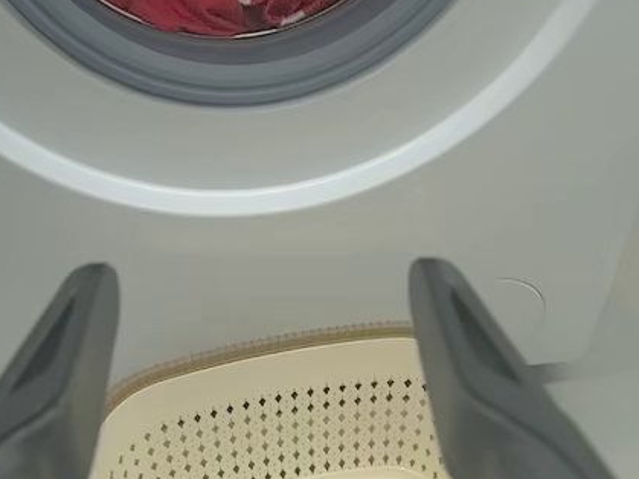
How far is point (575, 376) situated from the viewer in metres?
0.664

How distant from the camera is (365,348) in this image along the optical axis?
50.9 centimetres

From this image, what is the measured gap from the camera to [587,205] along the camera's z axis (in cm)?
53.0

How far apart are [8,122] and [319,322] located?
256 mm

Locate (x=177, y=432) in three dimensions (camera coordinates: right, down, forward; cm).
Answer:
(-9.2, 12.3, 49.2)

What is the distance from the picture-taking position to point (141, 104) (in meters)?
0.441

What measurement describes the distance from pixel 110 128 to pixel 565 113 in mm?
280

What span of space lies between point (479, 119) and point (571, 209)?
0.352ft

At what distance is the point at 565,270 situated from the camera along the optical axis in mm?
566

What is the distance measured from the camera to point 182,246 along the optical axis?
48.7cm

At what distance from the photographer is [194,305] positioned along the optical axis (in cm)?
52.2

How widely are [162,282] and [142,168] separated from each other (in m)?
0.084

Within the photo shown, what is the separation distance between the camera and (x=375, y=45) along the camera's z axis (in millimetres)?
437

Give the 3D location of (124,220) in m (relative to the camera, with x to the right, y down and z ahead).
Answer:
(-0.123, -0.011, 0.465)

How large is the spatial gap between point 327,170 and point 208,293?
119 mm

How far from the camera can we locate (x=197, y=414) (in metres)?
0.496

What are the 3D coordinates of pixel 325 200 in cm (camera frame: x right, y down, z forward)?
(0.3, -2.4, 48.5)
